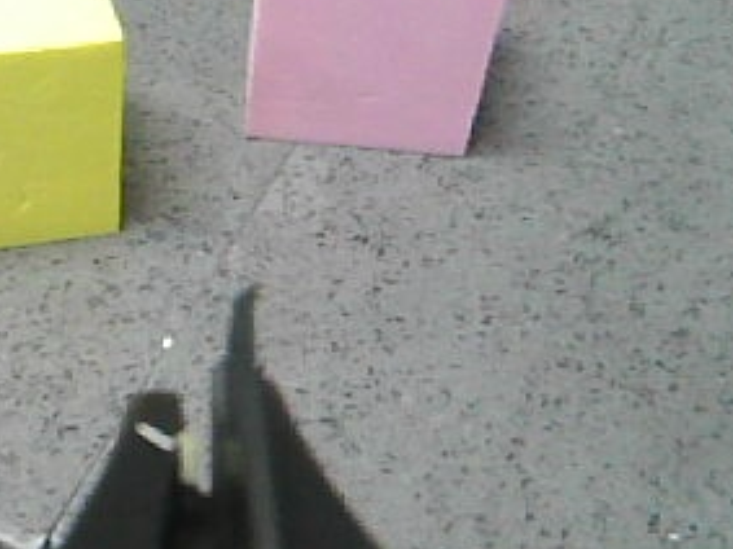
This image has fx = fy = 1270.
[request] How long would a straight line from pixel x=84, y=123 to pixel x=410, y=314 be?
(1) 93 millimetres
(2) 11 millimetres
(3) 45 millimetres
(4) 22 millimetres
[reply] (1) 93 millimetres
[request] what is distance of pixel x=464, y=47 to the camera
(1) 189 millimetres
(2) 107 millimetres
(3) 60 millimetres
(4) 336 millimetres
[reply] (4) 336 millimetres
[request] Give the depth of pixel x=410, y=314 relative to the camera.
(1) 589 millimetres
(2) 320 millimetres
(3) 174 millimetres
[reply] (2) 320 millimetres
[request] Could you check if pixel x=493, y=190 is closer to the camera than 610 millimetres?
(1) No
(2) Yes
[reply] (2) Yes
